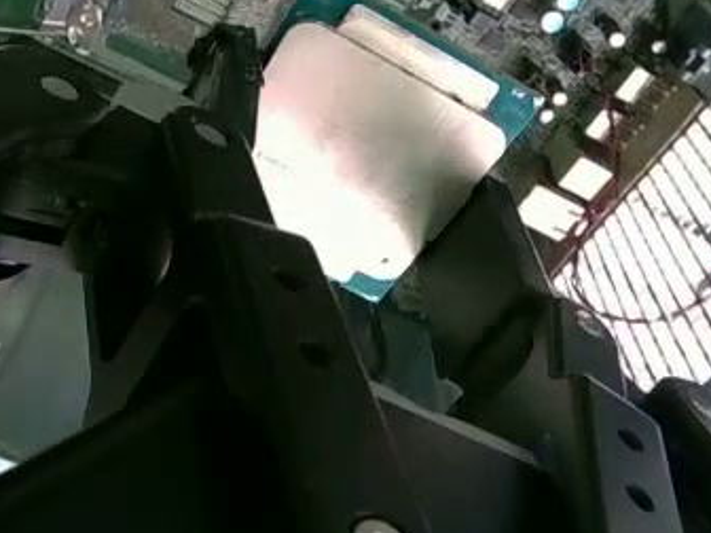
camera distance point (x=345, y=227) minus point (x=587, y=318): 3.0 centimeters
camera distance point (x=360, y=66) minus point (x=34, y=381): -12.0 centimeters
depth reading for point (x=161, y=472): 7.2 centimeters
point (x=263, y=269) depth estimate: 8.8 centimeters
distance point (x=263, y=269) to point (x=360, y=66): 6.2 centimeters
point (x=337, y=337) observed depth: 8.5 centimeters
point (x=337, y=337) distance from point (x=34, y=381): 20.2 centimeters
